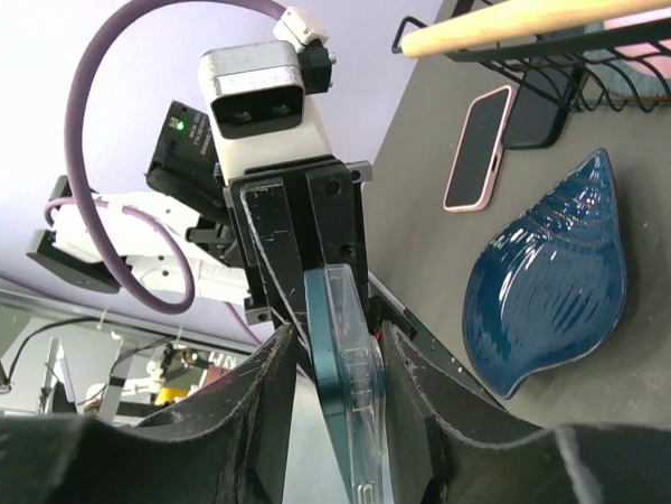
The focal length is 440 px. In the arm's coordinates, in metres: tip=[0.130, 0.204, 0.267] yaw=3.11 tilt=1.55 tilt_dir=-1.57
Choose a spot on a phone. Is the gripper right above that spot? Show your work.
Phone: pixel (323, 370)
Where the gripper would land: (338, 332)
Gap right in the picture ≈ 0.001 m
Gap up in the picture ≈ -0.016 m
Picture right, in the arm's axes = (cos(yaw), sin(yaw)) = (cos(3.11), sin(3.11)) = (-1.000, 0.032)
Picture up, in the arm's axes = (-sin(yaw), cos(yaw)) = (-0.032, -1.000)
Move = gap right × picture right + gap up × picture up = 0.001 × (-1.000, 0.032) + (-0.016) × (-0.032, -1.000) = (0.000, 0.016) m
Target = tip + move = (0.130, 0.204) + (0.000, 0.016) = (0.130, 0.220) m
Length of the move = √(0.000² + 0.016²) = 0.016 m
Lined up (within 0.02 m)? 0.016 < 0.02, so yes
